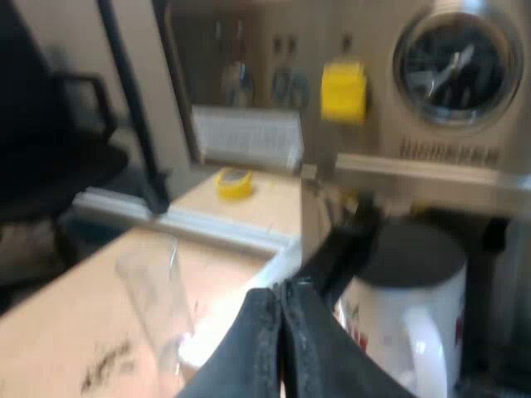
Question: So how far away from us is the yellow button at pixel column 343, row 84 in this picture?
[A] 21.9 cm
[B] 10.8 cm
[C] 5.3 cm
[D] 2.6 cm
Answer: [A]

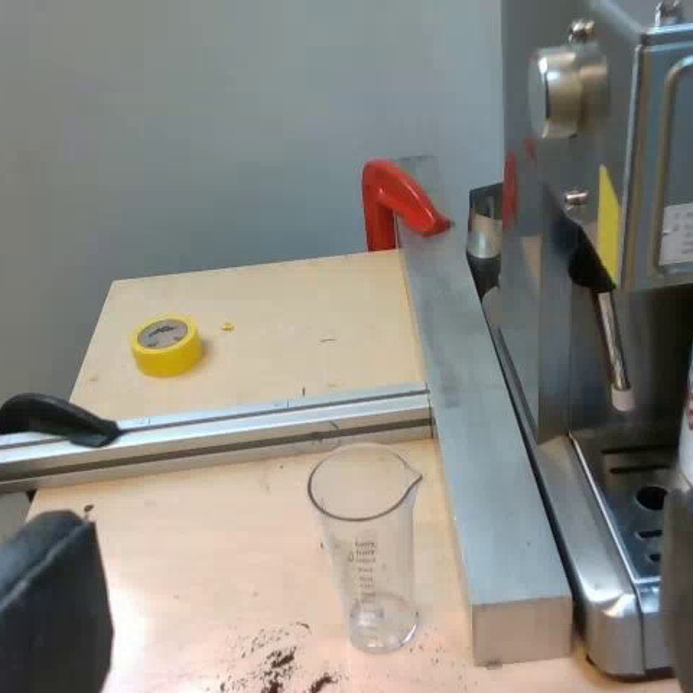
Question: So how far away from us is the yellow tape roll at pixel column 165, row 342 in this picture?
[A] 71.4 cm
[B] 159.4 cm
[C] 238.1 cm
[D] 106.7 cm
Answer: [A]

